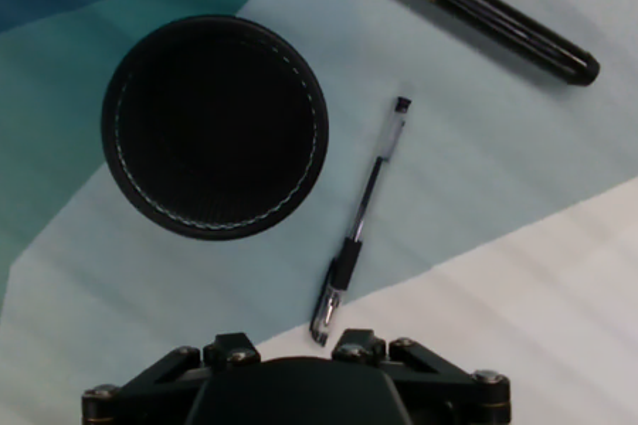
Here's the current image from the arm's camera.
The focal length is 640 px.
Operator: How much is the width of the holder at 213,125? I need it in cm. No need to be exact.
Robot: 9 centimeters.
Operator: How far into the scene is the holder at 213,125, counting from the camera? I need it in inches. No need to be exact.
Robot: 14 inches.
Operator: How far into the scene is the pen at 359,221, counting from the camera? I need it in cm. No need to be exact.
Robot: 37 centimeters.
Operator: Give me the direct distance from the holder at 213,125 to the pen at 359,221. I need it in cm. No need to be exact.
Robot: 10 centimeters.
